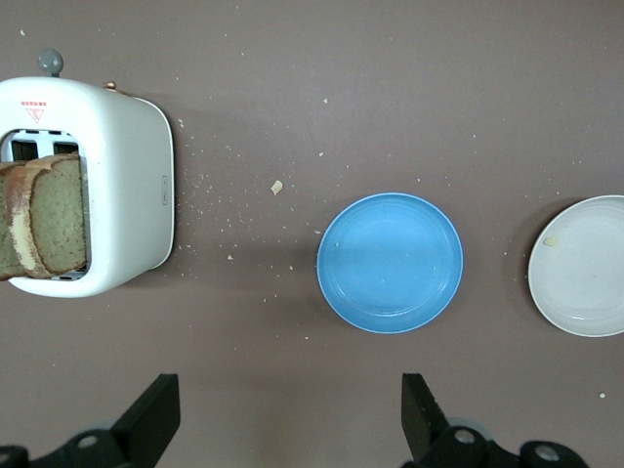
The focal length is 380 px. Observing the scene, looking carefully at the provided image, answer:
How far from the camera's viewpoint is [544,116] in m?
0.495

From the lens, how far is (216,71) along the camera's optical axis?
50.1cm

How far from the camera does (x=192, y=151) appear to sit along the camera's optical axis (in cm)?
52.1

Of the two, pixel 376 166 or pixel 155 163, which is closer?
pixel 155 163

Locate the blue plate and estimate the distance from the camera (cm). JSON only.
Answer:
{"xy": [391, 261], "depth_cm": 53.1}

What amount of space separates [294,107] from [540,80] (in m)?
0.323

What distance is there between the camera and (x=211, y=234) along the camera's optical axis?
540 mm

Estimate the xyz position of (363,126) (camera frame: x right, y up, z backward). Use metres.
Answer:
(0.069, 0.143, -0.507)

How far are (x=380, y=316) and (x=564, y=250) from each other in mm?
270

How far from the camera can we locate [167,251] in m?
0.525

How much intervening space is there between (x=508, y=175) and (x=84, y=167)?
510mm

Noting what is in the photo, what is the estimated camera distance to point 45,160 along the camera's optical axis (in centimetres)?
33.4

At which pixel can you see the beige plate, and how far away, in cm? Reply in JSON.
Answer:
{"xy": [580, 265], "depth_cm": 51.7}

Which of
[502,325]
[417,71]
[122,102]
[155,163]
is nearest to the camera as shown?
[122,102]

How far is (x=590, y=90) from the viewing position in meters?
0.488

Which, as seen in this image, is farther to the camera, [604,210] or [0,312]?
[0,312]

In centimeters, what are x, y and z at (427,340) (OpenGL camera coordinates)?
(17.1, -15.8, -55.6)

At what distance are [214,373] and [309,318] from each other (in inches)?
6.82

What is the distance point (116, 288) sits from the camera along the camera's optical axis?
560mm

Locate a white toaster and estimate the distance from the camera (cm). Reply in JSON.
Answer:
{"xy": [126, 194], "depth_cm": 39.8}
